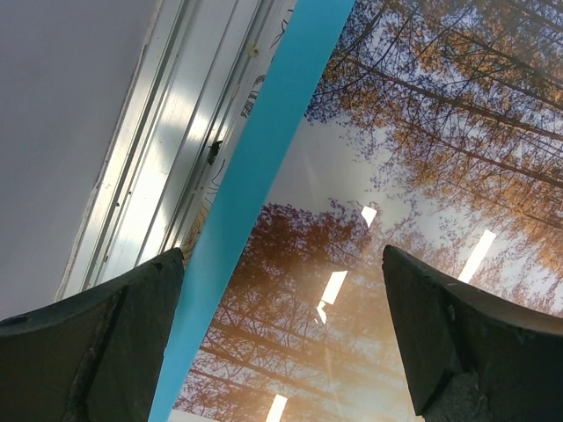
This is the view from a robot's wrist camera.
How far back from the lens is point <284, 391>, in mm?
The camera is 181 mm from point <284, 391>.
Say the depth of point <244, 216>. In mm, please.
I'd estimate 148 mm.
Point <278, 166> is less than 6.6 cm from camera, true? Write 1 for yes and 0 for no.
0
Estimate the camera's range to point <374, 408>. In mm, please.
I'd estimate 191 mm.
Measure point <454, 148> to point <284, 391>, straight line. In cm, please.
That's roughly 14.8 cm.
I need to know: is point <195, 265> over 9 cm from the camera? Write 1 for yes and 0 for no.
1
